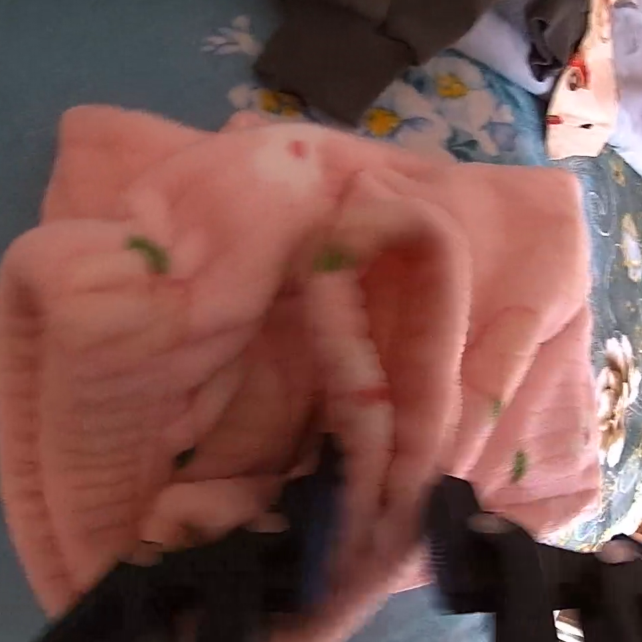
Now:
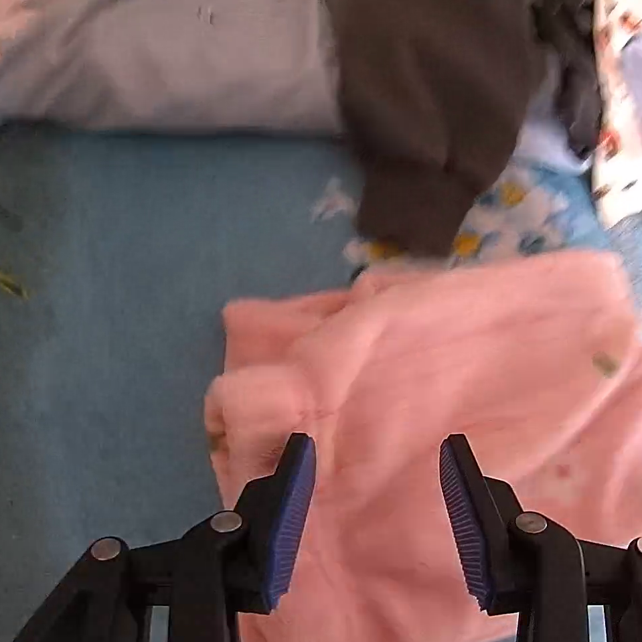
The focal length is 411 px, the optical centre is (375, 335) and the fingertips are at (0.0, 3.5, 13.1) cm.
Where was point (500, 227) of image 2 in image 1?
[428, 115]
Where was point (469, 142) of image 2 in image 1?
[415, 6]
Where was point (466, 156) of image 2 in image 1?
[407, 19]
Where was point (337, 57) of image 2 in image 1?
out of view
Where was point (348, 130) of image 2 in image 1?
out of view
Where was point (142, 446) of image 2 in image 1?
out of view
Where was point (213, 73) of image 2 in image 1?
out of view
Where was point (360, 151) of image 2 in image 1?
out of view
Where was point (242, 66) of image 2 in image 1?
out of view
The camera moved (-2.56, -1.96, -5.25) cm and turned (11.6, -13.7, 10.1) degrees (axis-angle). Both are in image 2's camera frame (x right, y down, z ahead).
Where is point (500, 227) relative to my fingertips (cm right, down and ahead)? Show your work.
Match in image 1: (428, 115)
Lens distortion: too large to triangulate
Estimated depth: about 31.6 cm
Right of the camera: about 10.2 cm
Down from the camera: about -8.8 cm
From the fingertips = (right, down, depth) - fingertips = (10.2, -8.8, 31.6) - (0.0, 3.5, 13.1) = (10.2, -12.3, 18.5) cm
Is that point where the fingertips would close? no
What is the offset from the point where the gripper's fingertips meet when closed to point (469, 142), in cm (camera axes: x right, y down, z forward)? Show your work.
Match in image 1: (415, 6)
Lens distortion: too large to triangulate
Estimated depth: about 26.3 cm
Right of the camera: about 6.7 cm
Down from the camera: about -13.7 cm
From the fingertips = (right, down, depth) - fingertips = (6.7, -13.7, 26.3) - (0.0, 3.5, 13.1) = (6.7, -17.2, 13.2) cm
Is that point where the fingertips would close? no
